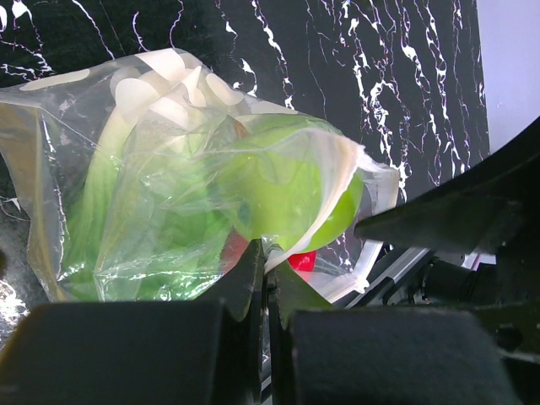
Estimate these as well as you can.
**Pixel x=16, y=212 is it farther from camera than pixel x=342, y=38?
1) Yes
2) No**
2

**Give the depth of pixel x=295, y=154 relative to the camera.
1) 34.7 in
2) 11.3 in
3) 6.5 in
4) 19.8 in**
3

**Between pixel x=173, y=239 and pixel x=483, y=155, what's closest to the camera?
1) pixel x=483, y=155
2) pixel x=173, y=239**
2

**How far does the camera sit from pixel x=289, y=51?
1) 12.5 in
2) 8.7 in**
1

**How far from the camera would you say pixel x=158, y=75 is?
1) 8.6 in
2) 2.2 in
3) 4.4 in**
1

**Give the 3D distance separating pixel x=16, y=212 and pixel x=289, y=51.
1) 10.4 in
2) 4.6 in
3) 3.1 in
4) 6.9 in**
1

